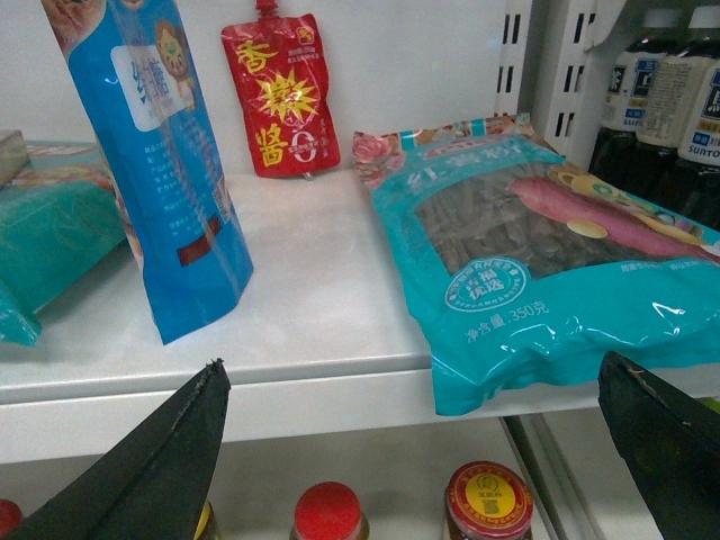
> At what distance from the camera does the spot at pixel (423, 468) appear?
52.4cm
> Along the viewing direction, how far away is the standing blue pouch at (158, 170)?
20.7cm
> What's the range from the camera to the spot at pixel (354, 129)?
49.4cm
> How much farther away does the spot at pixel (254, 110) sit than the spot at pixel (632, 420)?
37.0cm
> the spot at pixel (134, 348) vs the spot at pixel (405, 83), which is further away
the spot at pixel (405, 83)
